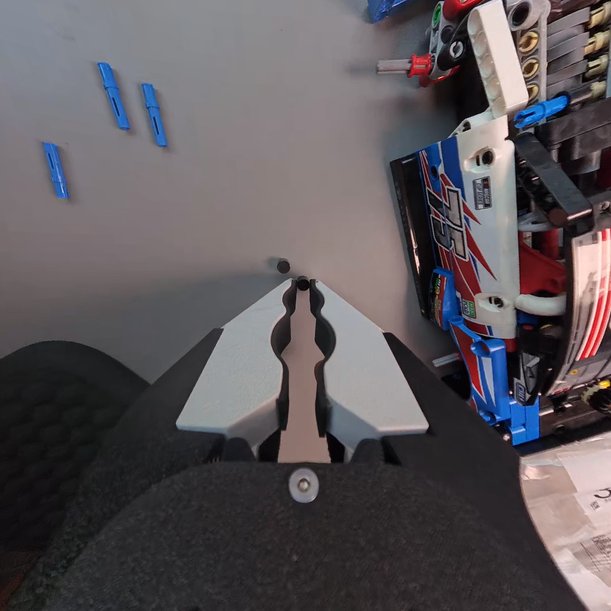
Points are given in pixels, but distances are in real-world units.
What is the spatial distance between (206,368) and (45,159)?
0.14 m

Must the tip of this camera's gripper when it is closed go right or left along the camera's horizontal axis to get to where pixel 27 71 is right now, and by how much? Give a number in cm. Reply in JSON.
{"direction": "left", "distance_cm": 12.2}

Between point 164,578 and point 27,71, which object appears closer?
point 164,578

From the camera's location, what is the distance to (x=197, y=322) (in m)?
0.16

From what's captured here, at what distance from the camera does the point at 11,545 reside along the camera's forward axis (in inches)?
7.46

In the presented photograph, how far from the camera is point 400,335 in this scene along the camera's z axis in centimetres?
17.7

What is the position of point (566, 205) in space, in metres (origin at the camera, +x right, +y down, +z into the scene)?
(0.088, -0.034, 0.087)

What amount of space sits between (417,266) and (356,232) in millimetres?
42

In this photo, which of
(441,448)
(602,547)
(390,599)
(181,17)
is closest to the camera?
(390,599)

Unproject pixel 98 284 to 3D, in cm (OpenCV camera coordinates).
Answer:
(-11.9, -1.2, 14.8)

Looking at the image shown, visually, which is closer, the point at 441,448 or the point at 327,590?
the point at 327,590

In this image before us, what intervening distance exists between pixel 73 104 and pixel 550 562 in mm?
215

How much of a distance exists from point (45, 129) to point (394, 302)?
0.20 meters

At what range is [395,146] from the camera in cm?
13.5

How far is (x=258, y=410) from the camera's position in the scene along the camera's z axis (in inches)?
2.64

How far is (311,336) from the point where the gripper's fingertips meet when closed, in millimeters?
40

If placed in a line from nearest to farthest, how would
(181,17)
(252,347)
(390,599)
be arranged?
(390,599), (252,347), (181,17)

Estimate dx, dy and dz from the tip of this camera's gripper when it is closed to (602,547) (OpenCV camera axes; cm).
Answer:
(20.9, 18.5, 2.8)

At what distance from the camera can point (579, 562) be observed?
18.3 centimetres

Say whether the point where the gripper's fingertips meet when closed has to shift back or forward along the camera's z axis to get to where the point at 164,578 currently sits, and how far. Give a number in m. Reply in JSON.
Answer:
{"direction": "back", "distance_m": 0.114}

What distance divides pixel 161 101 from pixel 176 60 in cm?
1.8

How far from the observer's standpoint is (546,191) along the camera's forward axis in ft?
0.30

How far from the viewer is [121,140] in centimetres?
12.4

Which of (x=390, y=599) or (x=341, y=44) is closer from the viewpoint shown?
(x=390, y=599)

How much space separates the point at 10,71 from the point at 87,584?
0.616ft

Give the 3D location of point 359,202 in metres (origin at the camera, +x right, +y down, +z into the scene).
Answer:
(0.030, -0.057, 0.143)

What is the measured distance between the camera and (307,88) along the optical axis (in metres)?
0.12
